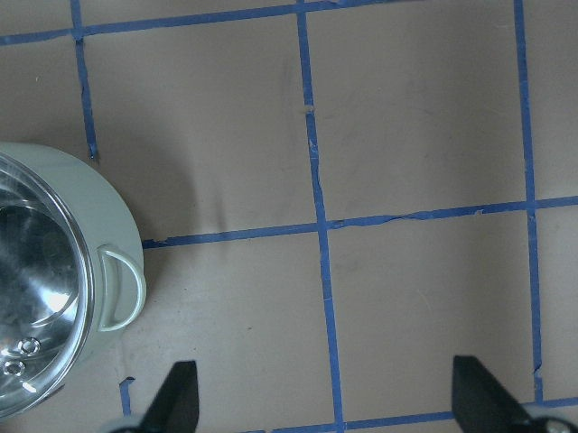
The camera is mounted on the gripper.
Input: How far into the scene is the point at <21, 71>, counting from the camera? (Unit: centimeters)
Output: roughly 46 cm
Input: the depth at the point at <109, 70>? (Unit: centimeters)
Output: roughly 46 cm
Input: What's the depth of the point at <117, 204> in this frame? (Unit: centimeters)
Output: roughly 42 cm
Input: Which is closer to the camera if you compare the point at <502, 397> and the point at <475, 314>?
Output: the point at <502, 397>
Input: The point at <117, 204> to the point at <502, 397>, how far? (Unit: centimeters)
Output: roughly 39 cm
Input: Checking: how far is the point at <321, 373> from my camera right now? (Unit: centimeters)
Output: roughly 48 cm
Input: What's the spatial distance between the point at <21, 71> and the point at <109, 70>? (Unit: centimeters)
Output: roughly 10 cm
Input: Tell me the distance between the camera and the point at <258, 104>. (Unit: centimeters)
Output: roughly 46 cm
